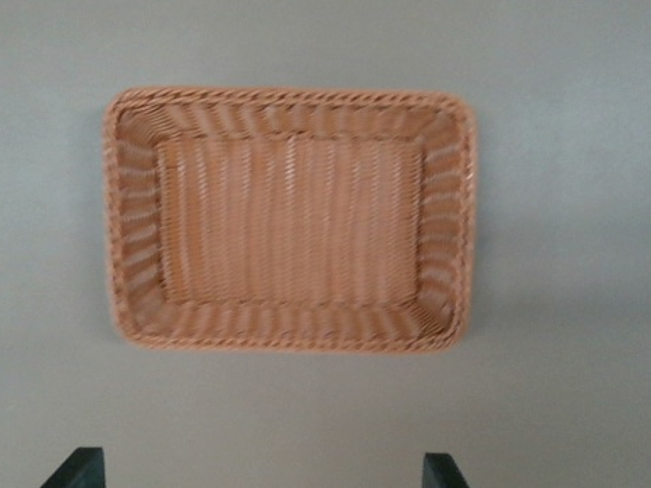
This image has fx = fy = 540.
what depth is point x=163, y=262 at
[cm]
roughly 56.4 centimeters

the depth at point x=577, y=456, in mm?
roughly 610 millimeters

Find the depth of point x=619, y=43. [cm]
roughly 57.4 centimeters

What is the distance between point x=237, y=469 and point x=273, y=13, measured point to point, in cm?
roughly 48.9 centimeters

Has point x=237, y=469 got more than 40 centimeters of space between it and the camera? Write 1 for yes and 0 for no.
1

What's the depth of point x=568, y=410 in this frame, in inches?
roughly 23.8 inches

